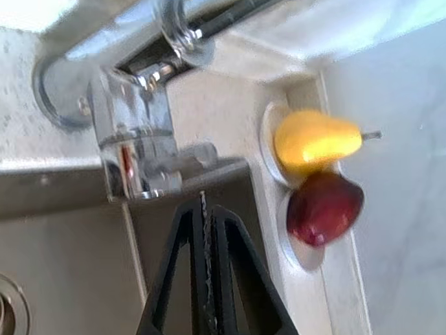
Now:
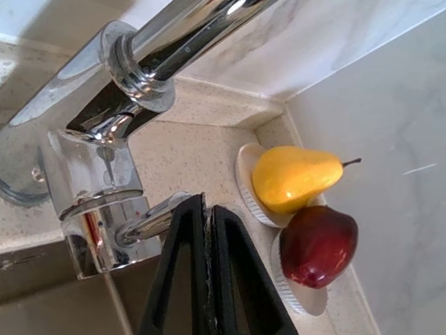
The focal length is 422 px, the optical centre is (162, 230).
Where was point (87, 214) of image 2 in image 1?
[123, 145]
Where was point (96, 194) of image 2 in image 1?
[132, 129]
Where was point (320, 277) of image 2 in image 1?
[319, 238]
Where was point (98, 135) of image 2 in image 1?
[142, 78]
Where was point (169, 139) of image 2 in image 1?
[202, 88]
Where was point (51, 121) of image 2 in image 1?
[102, 59]
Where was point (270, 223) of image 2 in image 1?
[284, 181]
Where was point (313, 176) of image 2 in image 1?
[332, 144]
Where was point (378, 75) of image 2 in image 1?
[416, 53]
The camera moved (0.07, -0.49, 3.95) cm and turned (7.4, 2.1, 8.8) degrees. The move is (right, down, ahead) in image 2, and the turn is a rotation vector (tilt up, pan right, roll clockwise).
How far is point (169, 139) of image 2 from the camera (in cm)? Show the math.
Match in image 1: (202, 88)
Lens distortion: small
Without the rotation = (202, 88) rotated by (-7.4, -2.1, -8.8) degrees = (168, 143)
Parallax in y = 143 - 139 = 4 px, too small to triangulate
Estimated depth ≈ 39.2 cm
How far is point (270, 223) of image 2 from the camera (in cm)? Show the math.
Match in image 1: (284, 181)
Lens distortion: small
Without the rotation = (284, 181) rotated by (-7.4, -2.1, -8.8) degrees = (262, 219)
Parallax in x = 262 - 270 = -8 px, too small to triangulate
Estimated depth ≈ 45.8 cm
